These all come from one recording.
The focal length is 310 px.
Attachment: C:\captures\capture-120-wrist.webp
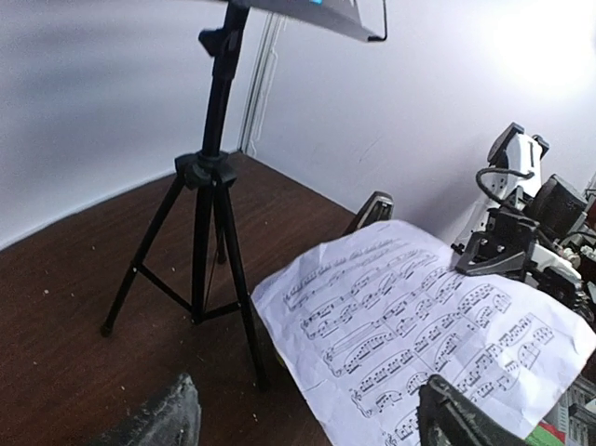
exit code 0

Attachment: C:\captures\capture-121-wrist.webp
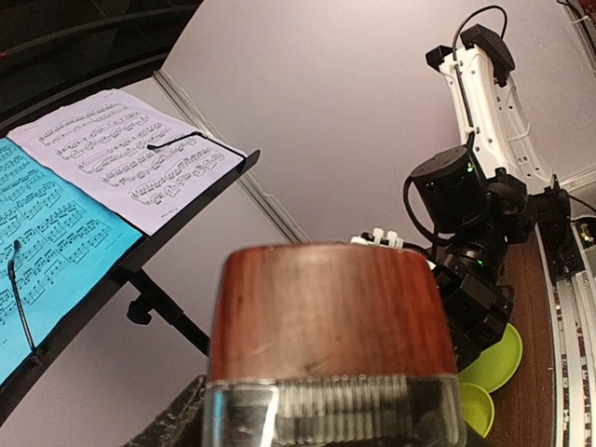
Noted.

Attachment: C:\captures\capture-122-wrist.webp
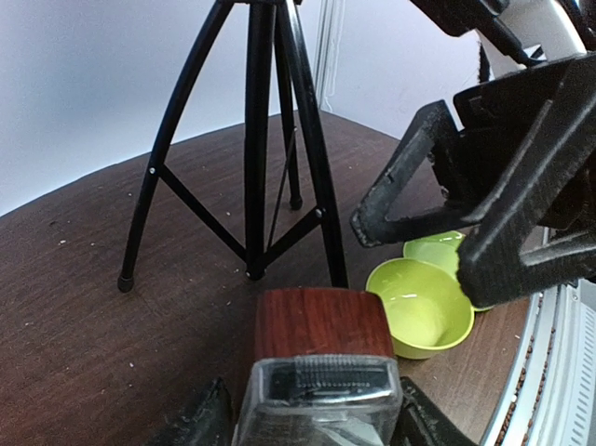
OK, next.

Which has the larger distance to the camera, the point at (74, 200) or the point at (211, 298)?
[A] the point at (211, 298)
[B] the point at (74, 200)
[B]
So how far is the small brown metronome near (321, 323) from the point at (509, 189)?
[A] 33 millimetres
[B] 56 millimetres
[B]
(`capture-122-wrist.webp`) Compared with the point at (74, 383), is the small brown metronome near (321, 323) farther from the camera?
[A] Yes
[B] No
[B]
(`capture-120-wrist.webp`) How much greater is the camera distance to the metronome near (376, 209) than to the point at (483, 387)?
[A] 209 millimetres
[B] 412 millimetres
[B]
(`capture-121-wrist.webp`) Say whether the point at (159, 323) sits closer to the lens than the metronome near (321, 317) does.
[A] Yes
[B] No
[B]
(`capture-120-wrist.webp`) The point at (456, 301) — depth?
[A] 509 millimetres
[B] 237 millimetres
[B]
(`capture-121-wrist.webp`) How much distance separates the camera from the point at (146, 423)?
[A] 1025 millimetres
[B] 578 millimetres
[B]
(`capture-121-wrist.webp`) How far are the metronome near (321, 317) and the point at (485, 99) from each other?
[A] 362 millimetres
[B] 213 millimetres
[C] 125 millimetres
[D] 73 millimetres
[A]
